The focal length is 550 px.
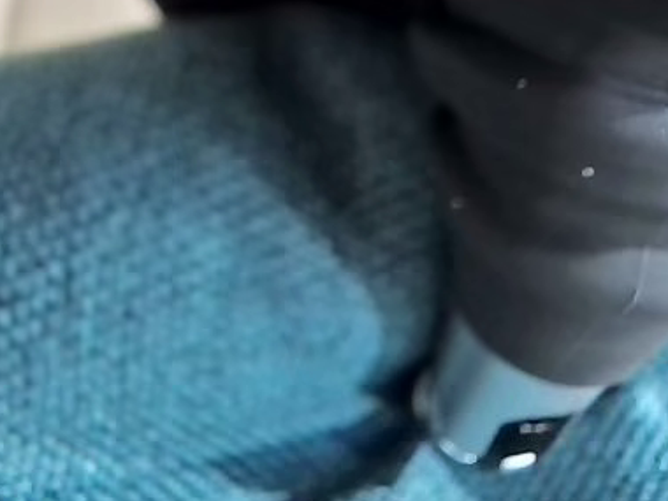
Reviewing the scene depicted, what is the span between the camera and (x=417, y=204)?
7.6cm

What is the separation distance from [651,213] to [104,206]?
0.231 ft

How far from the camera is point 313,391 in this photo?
0.08m

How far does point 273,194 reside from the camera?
8.0 centimetres

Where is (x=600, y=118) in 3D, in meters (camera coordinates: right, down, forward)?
(0.030, -0.015, 0.059)

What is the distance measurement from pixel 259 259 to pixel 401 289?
0.068 ft

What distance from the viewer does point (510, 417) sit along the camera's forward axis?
0.247 feet

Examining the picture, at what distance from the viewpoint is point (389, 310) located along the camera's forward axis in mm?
78

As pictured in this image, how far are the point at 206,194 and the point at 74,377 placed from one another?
3.1cm

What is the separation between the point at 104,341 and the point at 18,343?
0.01 meters

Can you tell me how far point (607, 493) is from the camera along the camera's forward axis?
3.10 inches

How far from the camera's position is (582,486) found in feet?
0.26

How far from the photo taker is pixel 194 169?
0.263 ft

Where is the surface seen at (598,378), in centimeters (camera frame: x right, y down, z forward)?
(3.4, 1.7, 6.7)
